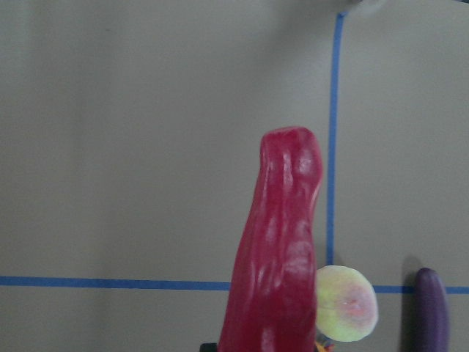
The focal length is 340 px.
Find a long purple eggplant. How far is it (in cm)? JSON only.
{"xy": [432, 314], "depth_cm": 42.2}
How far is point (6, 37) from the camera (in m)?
0.368
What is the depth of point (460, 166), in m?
0.456
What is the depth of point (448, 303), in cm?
43.1
